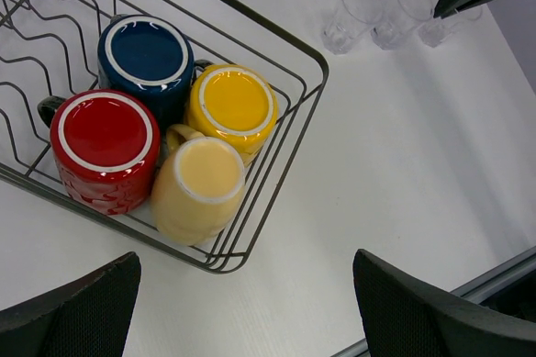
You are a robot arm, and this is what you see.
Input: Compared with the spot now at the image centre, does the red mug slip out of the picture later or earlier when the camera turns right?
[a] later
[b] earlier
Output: b
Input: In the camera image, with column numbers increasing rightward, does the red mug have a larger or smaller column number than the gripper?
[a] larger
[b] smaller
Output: b
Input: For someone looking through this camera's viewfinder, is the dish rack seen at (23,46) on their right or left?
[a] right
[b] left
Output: b
